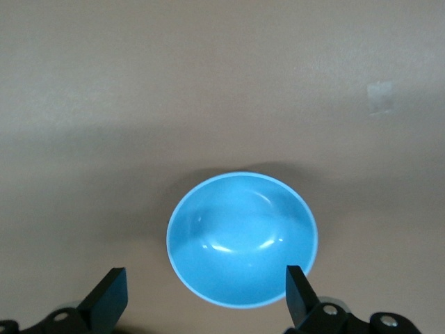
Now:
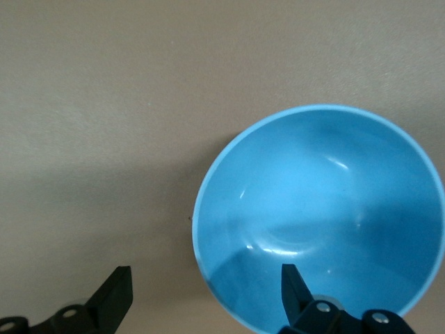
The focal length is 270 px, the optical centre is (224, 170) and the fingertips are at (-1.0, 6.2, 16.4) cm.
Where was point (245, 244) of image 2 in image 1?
[202, 244]
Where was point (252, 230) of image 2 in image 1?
[207, 236]
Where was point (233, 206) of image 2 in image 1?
[195, 220]
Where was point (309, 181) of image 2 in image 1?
[245, 208]
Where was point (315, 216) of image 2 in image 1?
[249, 229]
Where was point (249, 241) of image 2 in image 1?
[205, 242]
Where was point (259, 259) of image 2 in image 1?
[210, 253]
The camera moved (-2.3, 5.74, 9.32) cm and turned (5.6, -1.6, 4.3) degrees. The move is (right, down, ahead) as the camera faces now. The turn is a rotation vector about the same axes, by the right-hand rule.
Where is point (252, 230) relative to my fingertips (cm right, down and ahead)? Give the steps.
In image 1: (207, 236)
Lens distortion: small
With the camera's turn undone = (207, 236) rotated by (-5.6, 1.6, -4.3) degrees = (220, 265)
Parallax in y = 265 − 230 = 35 px
Pixels from centre = 265 − 170 = 95 px
Depth = (focal length × move down − pixels from centre × move ahead) ÷ parallax = (270 × 5.74 − 95 × 9.32) ÷ 35 = (1549.8 − 885.4) ÷ 35 = 664.4 ÷ 35 = 19.0 cm
Right of the camera = (x − centre x) × depth ÷ focal length = (252 − 224) × 19.0 ÷ 270 = 2.0 cm
Down from the camera = (y − centre y) × depth ÷ focal length = (230 − 170) × 19.0 ÷ 270 = 4.2 cm
Offset = (right, down, depth) − fingertips = (2.0, 4.2, 19.0) − (-1.0, 6.2, 16.4) = (3.0, -2.0, 2.6) cm
Between the fingers? no
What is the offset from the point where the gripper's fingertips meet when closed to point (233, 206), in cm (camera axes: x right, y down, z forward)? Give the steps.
In image 1: (195, 220)
Lens distortion: small
With the camera's turn undone = (195, 220) rotated by (-5.6, 1.6, -4.3) degrees = (207, 250)
Parallax in y = 250 − 206 = 44 px
Pixels from centre = 250 − 170 = 80 px
Depth = (focal length × move down − pixels from centre × move ahead) ÷ parallax = (270 × 5.74 − 80 × 9.32) ÷ 44 = (1549.8 − 745.6) ÷ 44 = 804.2 ÷ 44 = 18.3 cm
Right of the camera = (x − centre x) × depth ÷ focal length = (233 − 224) × 18.3 ÷ 270 = 0.6 cm
Down from the camera = (y − centre y) × depth ÷ focal length = (206 − 170) × 18.3 ÷ 270 = 2.4 cm
Offset = (right, down, depth) − fingertips = (0.6, 2.4, 18.3) − (-1.0, 6.2, 16.4) = (1.6, -3.8, 1.9) cm
Between the fingers? no
